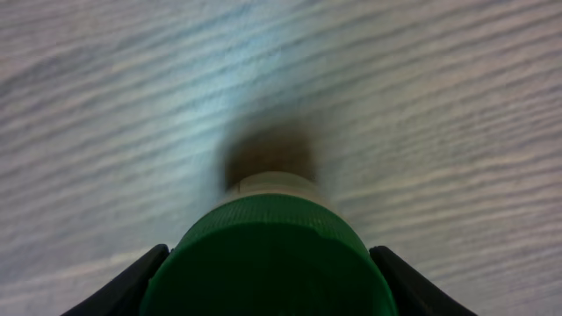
Which lies at a shorter distance from the camera: point x=208, y=189 or point x=236, y=298? Tell me briefly.

Closer: point x=236, y=298

Which lies at a shorter distance from the camera: point x=309, y=23 or point x=212, y=281? Tell me briefly.

Closer: point x=212, y=281

From this vantage point, how far off is point x=430, y=86? Tell me briefly.

Looks like 16.8 centimetres.

